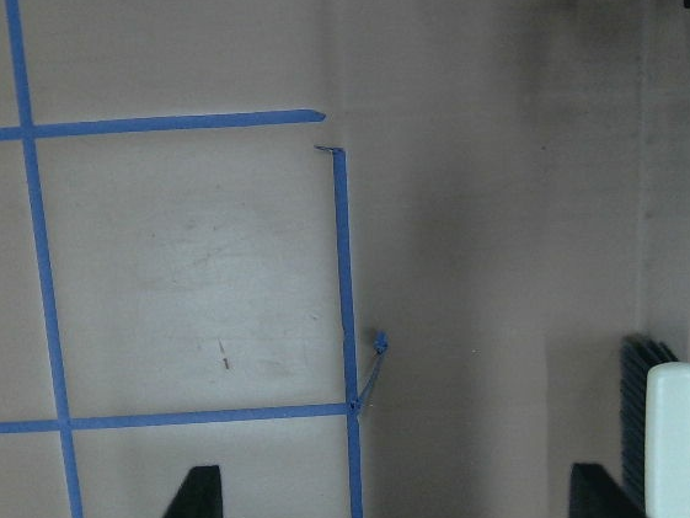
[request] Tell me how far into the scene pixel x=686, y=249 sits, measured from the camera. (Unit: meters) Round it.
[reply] Depth: 0.46 m.
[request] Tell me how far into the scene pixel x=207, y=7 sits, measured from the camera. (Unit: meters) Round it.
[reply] Depth: 0.44 m.
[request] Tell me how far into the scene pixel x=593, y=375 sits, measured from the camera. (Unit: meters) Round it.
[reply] Depth: 0.47 m.
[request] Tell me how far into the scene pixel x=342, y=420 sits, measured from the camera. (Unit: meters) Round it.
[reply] Depth: 0.48 m.
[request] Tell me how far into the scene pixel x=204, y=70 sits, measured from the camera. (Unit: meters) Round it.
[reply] Depth: 0.44 m.
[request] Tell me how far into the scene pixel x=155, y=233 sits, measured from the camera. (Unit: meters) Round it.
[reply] Depth: 0.46 m.
